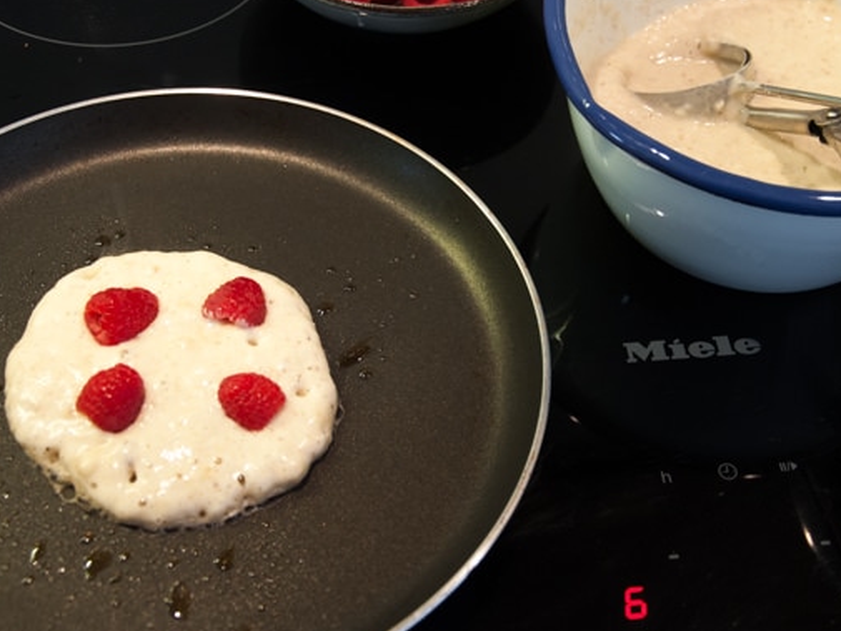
### Does the raspberry at pixel <119, 313> fit in 1.1 inches of space side to side? Answer in JSON.
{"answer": true}

### Can u tell how long the raspberry at pixel <119, 313> is
[inches] Roughly is fine. Answer in JSON.
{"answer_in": 1}

